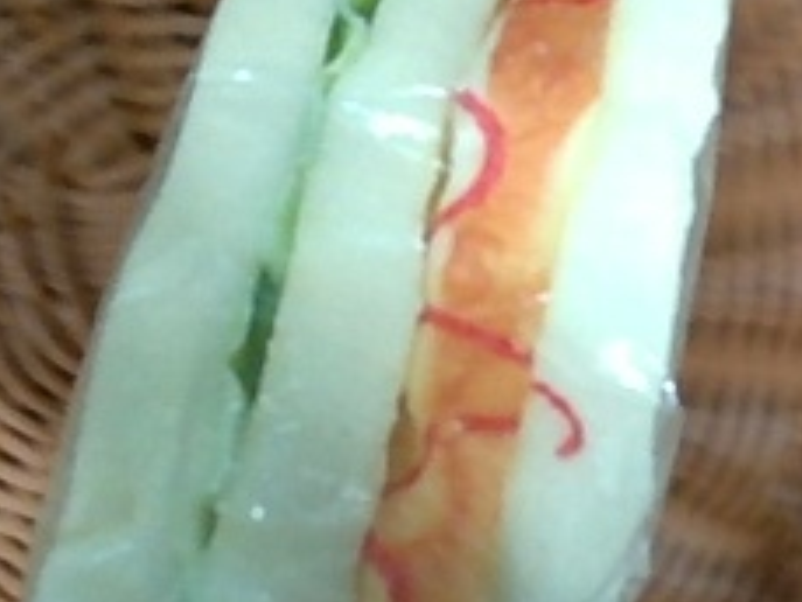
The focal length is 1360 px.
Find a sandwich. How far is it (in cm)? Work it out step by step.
Pixel: (344, 540)
Edges: (104, 312), (671, 425)
Apparent size = sqrt((671 - 104)**2 + (425 - 312)**2) = 578 px
Real size ~ 5.1 cm
Depth = focal length * real size / apparent size = 1360 * 5.1 / 578 = 12.0 cm
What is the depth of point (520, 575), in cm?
11.2
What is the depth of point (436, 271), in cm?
12.3
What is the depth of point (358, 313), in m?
0.12
